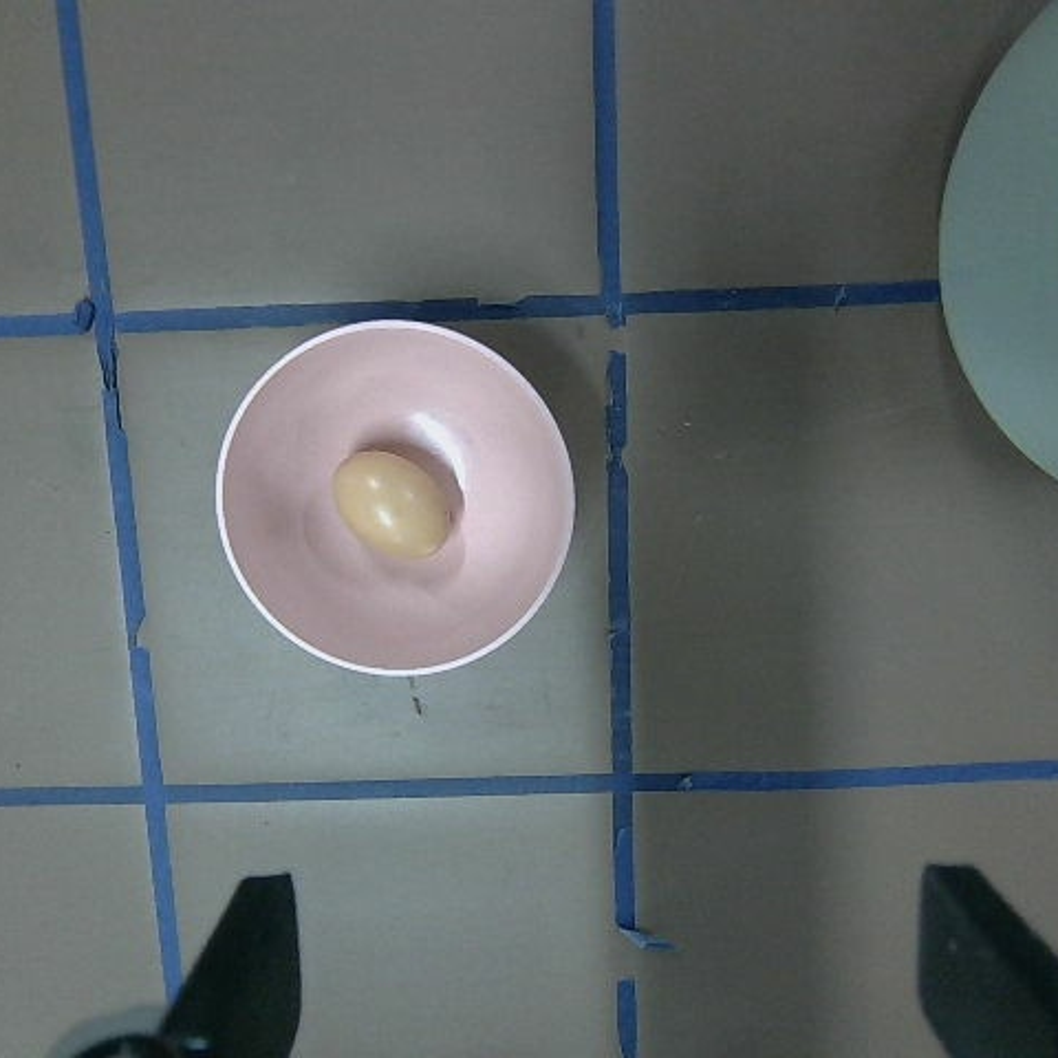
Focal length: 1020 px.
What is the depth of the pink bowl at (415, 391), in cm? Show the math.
Actual span ≈ 14.9 cm
Edge pixels: (217, 498), (574, 498)
Span in the image = 574 - 217 = 357 px
Distance from the camera = focal length · actual span / span in the image = 1020 · 14.9 / 357 = 42.6 cm
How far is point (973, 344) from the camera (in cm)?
44.7
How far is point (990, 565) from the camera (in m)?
0.494
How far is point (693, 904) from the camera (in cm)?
53.0
